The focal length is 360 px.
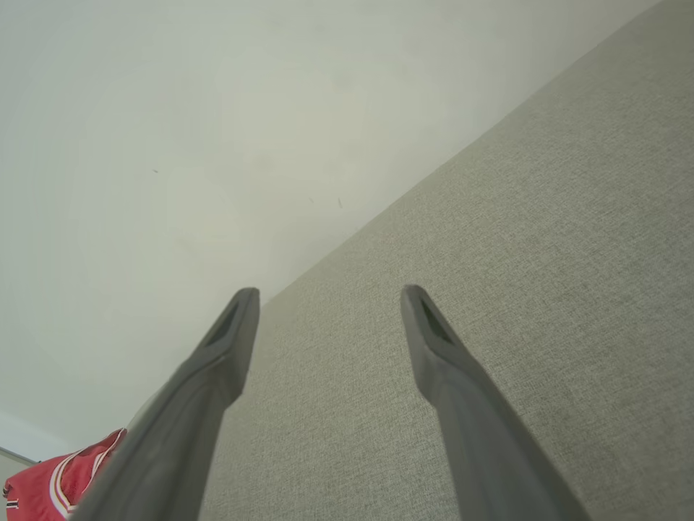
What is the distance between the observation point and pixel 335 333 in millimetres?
325

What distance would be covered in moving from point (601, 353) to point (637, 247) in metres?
0.07

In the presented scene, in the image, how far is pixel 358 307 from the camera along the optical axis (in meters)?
0.33

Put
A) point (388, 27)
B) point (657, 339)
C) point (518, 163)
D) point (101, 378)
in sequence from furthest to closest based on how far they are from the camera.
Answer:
point (101, 378)
point (388, 27)
point (518, 163)
point (657, 339)

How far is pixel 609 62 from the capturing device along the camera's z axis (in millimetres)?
332

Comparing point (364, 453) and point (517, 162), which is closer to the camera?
point (364, 453)

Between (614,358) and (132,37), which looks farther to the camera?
(132,37)

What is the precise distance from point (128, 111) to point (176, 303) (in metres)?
0.37

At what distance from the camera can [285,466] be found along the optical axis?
0.833 feet

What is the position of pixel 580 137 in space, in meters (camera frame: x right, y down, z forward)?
(0.181, -0.096, 0.280)

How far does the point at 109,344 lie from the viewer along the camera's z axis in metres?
0.80

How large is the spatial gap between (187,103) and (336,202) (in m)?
0.27

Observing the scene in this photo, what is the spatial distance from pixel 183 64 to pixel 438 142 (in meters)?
0.39

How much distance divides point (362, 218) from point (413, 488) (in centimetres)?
49.1

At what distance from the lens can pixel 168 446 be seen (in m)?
0.06

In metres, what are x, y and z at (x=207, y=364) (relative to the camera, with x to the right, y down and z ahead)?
(-0.032, 0.024, 0.080)

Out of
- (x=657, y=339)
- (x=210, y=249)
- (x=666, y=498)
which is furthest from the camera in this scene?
(x=210, y=249)

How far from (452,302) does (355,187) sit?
0.39m

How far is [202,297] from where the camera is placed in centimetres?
72.4

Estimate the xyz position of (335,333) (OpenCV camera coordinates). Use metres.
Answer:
(-0.011, 0.068, 0.323)

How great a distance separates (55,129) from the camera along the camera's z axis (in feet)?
1.88

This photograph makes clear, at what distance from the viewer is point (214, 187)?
0.61 m

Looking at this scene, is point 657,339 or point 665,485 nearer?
point 665,485
